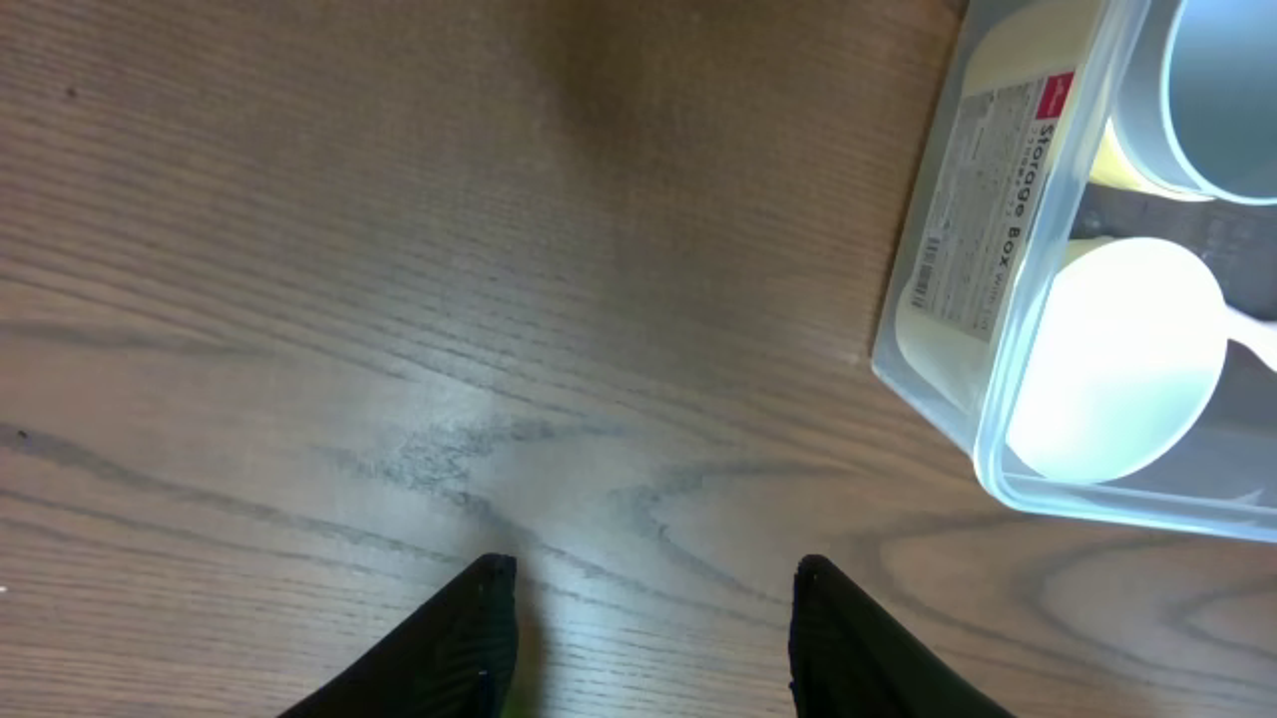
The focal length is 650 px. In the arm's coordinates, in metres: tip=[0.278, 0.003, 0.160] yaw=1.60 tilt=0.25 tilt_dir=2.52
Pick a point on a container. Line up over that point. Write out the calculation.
Container: pixel (1026, 186)
Where the gripper would land: (574, 340)
Error right in the image: about 0.126 m
Error up in the image: about 0.061 m
Image right, in the arm's axes = (cos(yaw), sin(yaw)) = (cos(1.60), sin(1.60)) = (-0.029, 1.000)
Image up, in the arm's axes = (-sin(yaw), cos(yaw)) = (-1.000, -0.029)
Move = error right * image right + error up * image up = 0.126 * (-0.029, 1.000) + 0.061 * (-1.000, -0.029) = (-0.065, 0.124) m
Goal = tip + move = (0.278, 0.003) + (-0.065, 0.124) = (0.213, 0.127) m
Distance to move = sqrt((-0.065)^2 + 0.124^2) = 0.140 m
Lined up already (within 0.02 m)? 0.140 >= 0.02, so no
